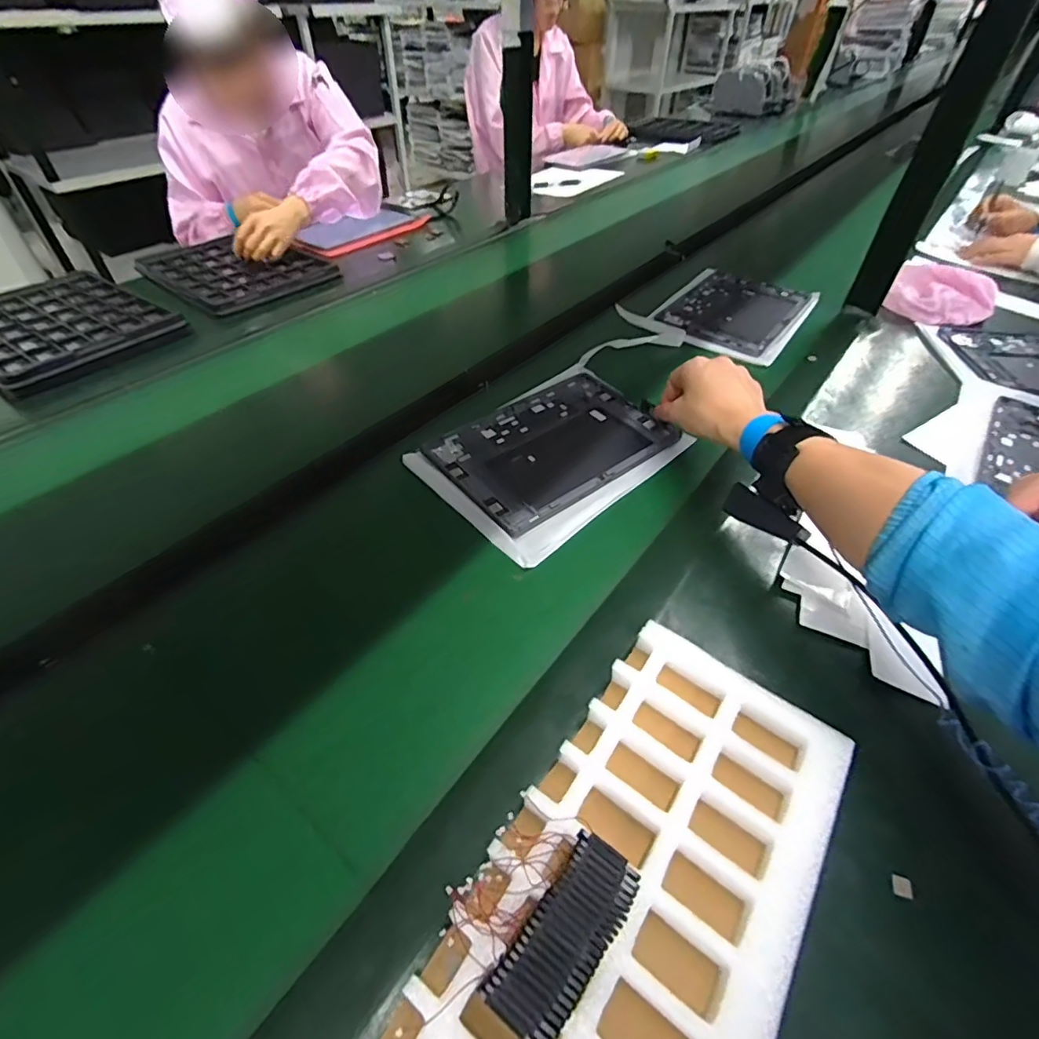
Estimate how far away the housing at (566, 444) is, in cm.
58.2
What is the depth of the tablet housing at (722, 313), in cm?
83.3
